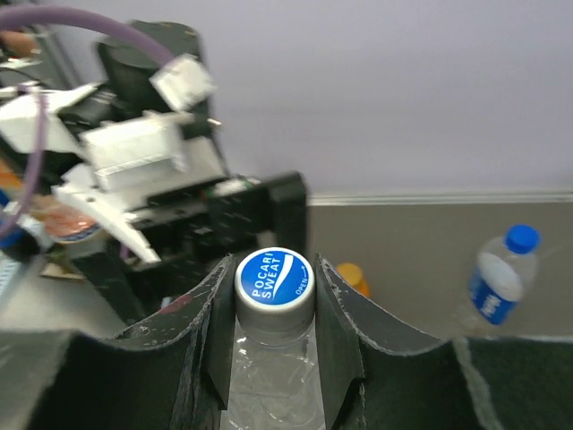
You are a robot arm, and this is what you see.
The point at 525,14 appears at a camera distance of 51 cm.
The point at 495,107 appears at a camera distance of 63 cm.
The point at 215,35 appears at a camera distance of 57 cm.
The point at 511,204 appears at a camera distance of 70 cm.
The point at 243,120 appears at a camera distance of 69 cm.
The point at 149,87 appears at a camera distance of 21 cm.
